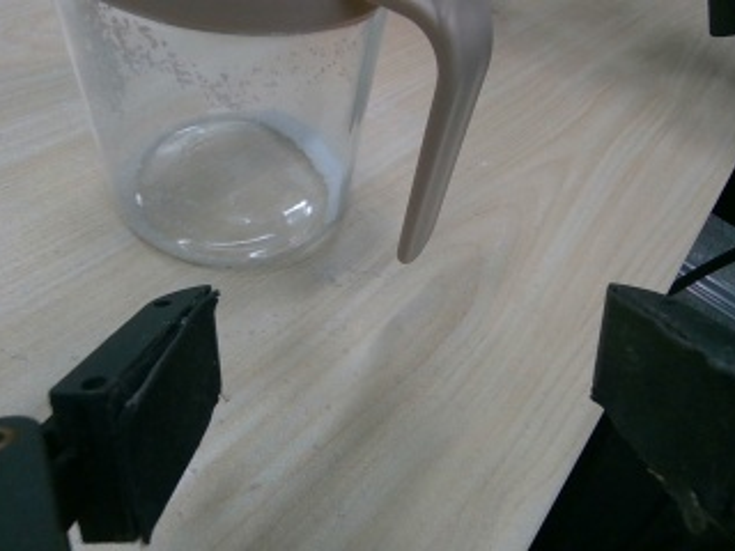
<question>Identify whichever of the surface at column 722, row 288 and the surface at column 364, row 396 lies farther from the camera.
[1] the surface at column 364, row 396
[2] the surface at column 722, row 288</question>
<answer>[2] the surface at column 722, row 288</answer>
<question>Camera distance of the surface at column 449, row 425?
[1] 217 millimetres
[2] 137 millimetres</question>
<answer>[2] 137 millimetres</answer>
<question>In three-dimensional space, how far apart are the surface at column 722, row 288 and the surface at column 575, row 520?
[1] 1010 millimetres
[2] 447 millimetres
[3] 672 millimetres</question>
<answer>[1] 1010 millimetres</answer>
<question>From where this photo was taken, how far away is the surface at column 575, row 520?
[1] 223 millimetres
[2] 392 millimetres
[3] 127 millimetres</question>
<answer>[3] 127 millimetres</answer>
<question>How much distance separates the camera from the surface at column 699, row 350?
[1] 315 millimetres
[2] 69 millimetres
[3] 114 millimetres
[4] 190 millimetres</question>
<answer>[2] 69 millimetres</answer>
<question>what depth is the surface at column 262, row 437 at
[1] 194 millimetres
[2] 126 millimetres</question>
<answer>[2] 126 millimetres</answer>
<question>At what distance from the camera does the surface at column 701, row 148 appear?
[1] 249 millimetres
[2] 163 millimetres</question>
<answer>[1] 249 millimetres</answer>
